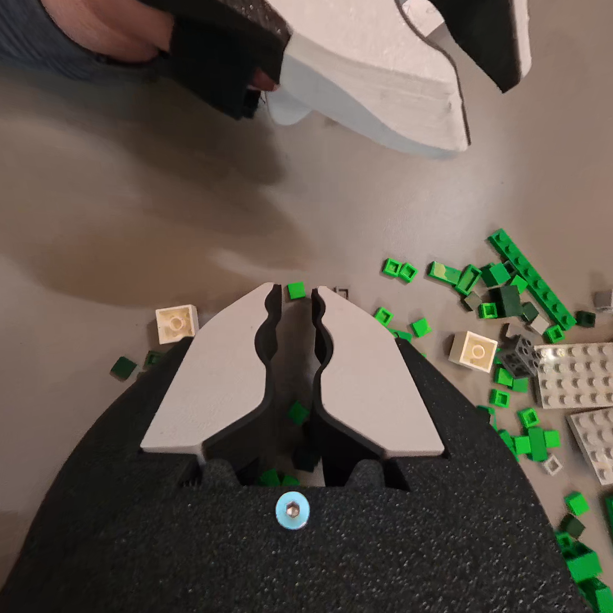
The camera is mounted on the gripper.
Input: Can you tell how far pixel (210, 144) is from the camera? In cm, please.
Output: 15.4 cm
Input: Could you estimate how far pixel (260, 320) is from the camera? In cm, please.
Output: 10.0 cm
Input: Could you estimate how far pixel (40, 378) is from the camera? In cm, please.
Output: 13.2 cm
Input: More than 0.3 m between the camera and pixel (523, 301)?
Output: no
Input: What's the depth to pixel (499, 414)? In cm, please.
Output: 15.4 cm
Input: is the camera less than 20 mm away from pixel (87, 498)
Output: no
